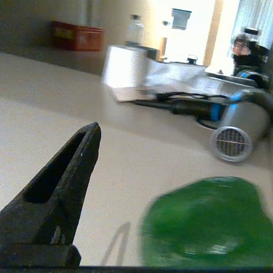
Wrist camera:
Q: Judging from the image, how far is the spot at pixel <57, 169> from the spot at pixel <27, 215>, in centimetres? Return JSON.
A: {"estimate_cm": 2.2}
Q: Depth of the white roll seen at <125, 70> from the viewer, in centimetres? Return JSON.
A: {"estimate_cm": 57.9}
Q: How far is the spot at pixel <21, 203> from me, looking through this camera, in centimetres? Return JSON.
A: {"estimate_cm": 7.7}
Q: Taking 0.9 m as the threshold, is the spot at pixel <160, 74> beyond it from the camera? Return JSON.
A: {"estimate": false}
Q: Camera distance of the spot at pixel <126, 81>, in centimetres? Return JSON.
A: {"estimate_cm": 59.1}
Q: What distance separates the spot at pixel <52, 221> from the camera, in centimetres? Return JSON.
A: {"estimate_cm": 7.5}
